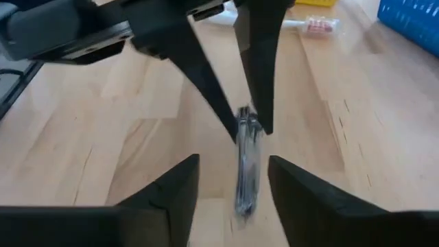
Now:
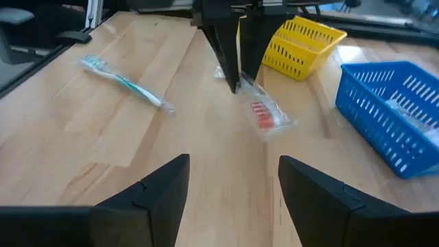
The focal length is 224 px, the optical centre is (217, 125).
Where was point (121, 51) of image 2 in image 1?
hidden
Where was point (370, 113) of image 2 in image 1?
[427, 13]
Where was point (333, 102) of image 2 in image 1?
[374, 16]
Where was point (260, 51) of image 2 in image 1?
moved
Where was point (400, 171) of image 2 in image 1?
out of view
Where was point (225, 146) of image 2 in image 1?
hidden
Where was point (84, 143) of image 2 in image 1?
[125, 104]
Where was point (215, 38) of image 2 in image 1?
moved
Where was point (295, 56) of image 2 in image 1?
out of view
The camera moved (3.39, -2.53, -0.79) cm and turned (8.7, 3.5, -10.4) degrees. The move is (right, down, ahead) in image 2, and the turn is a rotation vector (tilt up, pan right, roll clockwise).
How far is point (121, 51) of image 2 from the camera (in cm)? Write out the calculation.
Same point in image 1: hidden, so can't triangulate
Depth by eye: about 37.9 cm
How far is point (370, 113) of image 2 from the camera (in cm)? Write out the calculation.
Same point in image 1: (427, 13)
Lens distortion: small
With the camera's turn undone = (427, 13) rotated by (-8.7, -3.5, 10.4) degrees = (406, 91)
Disparity in x = 406 - 370 = 36 px
Pixels from centre = 406 - 217 = 189 px
Depth = (focal length * move right - pixels from centre * move ahead) / disparity = (224 * 3.39 - 189 * (-0.79)) / 36 = (759.36 - (-149.31)) / 36 = 908.67 / 36 = 25.2 cm
